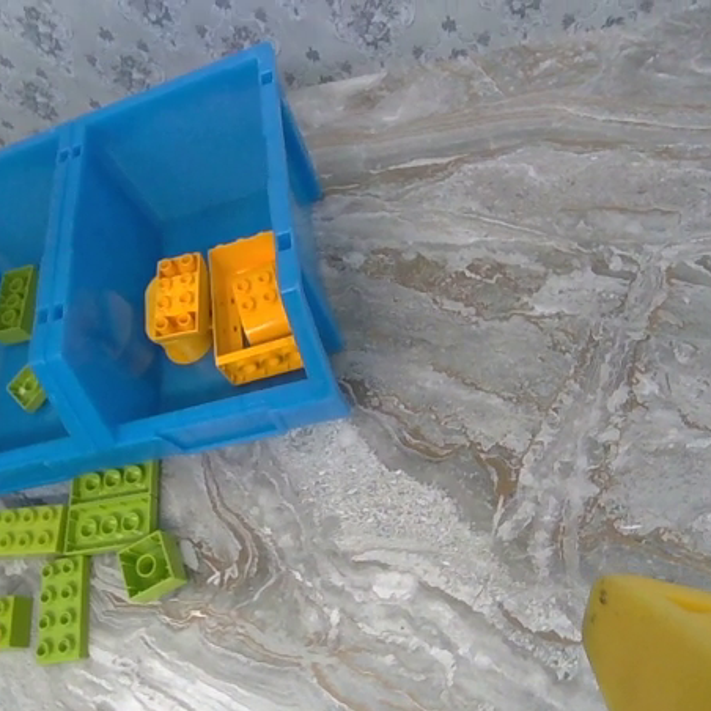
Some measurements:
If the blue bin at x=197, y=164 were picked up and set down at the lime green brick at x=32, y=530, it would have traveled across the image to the left.
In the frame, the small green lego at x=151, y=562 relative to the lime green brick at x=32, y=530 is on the right.
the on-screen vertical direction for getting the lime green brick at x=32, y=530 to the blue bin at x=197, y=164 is up
